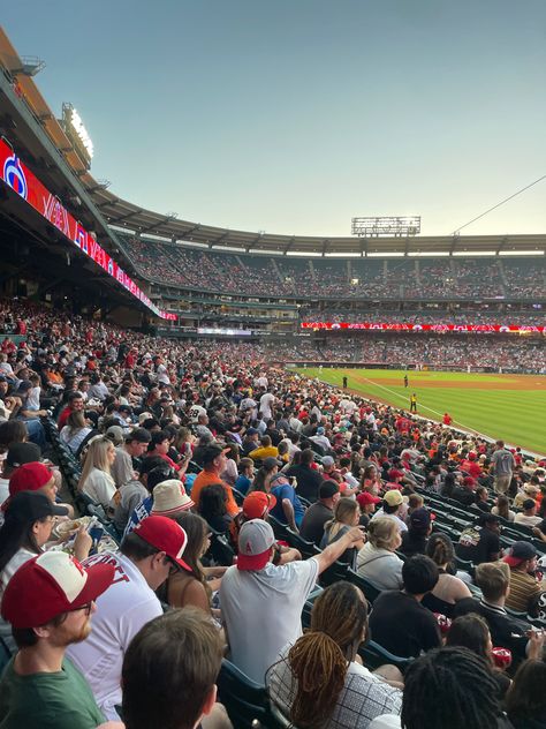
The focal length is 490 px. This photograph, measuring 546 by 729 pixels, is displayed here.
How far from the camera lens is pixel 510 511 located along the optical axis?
1055 centimetres

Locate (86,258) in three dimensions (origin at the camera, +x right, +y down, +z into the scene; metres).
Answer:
(-8.29, -4.70, 22.03)

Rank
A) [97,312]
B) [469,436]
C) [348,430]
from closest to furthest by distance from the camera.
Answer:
[348,430]
[469,436]
[97,312]

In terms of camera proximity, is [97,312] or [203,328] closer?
[97,312]

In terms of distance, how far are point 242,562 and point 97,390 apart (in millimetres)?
11211

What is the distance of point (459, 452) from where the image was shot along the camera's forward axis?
55.7 feet

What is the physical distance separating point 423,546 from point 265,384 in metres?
19.2

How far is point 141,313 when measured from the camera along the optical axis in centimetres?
5609

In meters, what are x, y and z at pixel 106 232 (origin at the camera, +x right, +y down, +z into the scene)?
(-10.04, -7.96, 29.83)

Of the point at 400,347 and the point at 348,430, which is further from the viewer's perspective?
the point at 400,347

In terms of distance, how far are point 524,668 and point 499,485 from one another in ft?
40.5

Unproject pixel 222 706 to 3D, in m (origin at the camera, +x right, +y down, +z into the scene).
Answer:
(-0.28, 1.89, 2.74)

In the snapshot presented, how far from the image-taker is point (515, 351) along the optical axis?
76.6m

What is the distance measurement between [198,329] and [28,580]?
7290 centimetres

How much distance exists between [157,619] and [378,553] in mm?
3608

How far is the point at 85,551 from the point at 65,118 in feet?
147

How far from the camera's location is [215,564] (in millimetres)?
5406

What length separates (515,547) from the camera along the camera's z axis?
566 centimetres

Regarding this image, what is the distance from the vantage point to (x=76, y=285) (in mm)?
34781

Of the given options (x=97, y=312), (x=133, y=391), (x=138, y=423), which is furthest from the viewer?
(x=97, y=312)

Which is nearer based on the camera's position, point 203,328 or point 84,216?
point 84,216

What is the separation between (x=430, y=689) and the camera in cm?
177

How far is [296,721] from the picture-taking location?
7.65 feet
